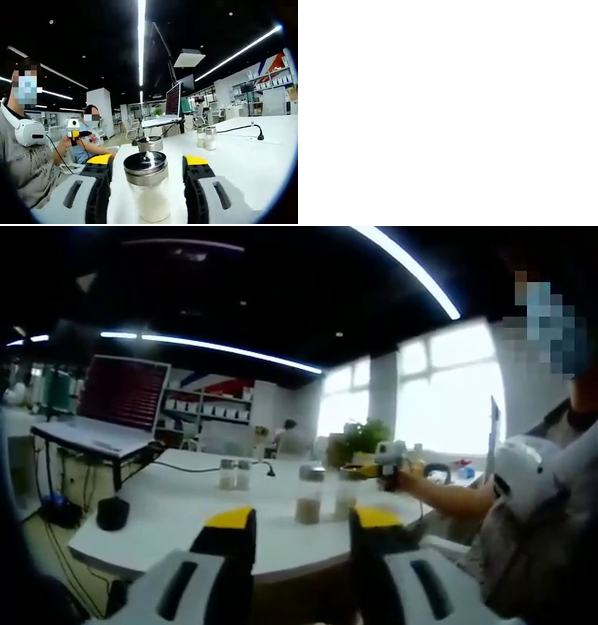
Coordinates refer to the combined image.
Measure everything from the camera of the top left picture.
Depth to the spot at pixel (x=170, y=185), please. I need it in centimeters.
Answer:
Estimated at 17.8 centimeters.
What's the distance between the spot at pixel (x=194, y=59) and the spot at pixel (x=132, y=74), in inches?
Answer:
About 100.9 inches, straight-line.
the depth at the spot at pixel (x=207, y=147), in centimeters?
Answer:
Somewhere near 31.8 centimeters.
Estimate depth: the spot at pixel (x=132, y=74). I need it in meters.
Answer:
Its depth is about 3.903 meters.
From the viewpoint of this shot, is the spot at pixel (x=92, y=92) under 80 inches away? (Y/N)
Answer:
N.
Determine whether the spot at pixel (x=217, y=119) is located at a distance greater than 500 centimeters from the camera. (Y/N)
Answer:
N.
